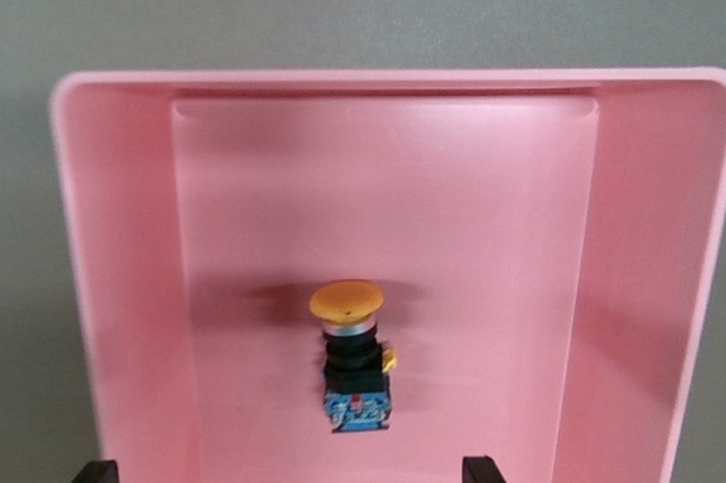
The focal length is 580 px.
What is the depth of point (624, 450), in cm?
26.8
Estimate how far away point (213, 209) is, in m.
0.316
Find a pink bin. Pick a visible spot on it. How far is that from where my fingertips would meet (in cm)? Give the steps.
Where the fingertips would meet: at (292, 468), depth ~ 16.4 cm
Pink bin: at (531, 213), depth ~ 30.6 cm
Ahead = object depth - fingertip depth = 30.6 - 16.4 = 14.2 cm
Right of the fingertips ~ 11.7 cm
Down from the fingertips ~ -8.3 cm
Distance = sqrt(ahead**2 + right**2 + down**2) = sqrt(14.2**2 + 11.7**2 + (-8.3)**2) = 20.2 cm
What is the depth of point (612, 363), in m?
0.279
